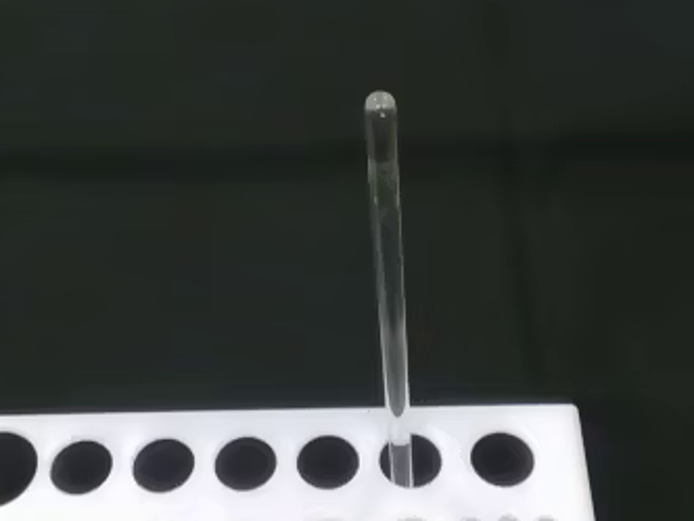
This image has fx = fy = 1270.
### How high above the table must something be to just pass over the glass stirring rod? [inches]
9.7

